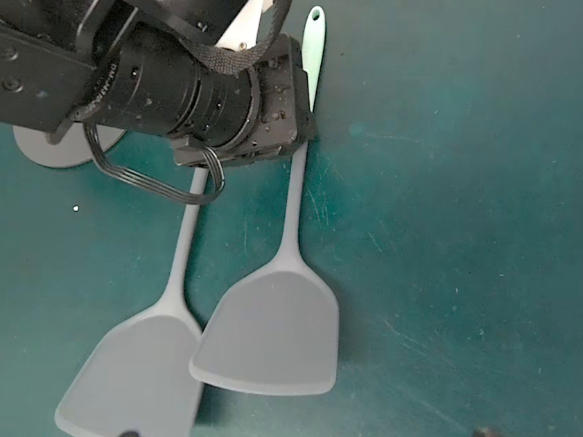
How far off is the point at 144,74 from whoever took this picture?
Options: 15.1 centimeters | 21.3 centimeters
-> 21.3 centimeters
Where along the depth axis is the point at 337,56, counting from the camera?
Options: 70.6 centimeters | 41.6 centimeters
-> 41.6 centimeters
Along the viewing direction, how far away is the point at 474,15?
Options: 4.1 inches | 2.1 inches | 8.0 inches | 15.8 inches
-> 15.8 inches
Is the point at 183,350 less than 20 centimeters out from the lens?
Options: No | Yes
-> No
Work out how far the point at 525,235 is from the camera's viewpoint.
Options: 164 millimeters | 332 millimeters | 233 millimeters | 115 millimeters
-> 332 millimeters
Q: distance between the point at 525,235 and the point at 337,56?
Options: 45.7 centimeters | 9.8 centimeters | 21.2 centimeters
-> 21.2 centimeters
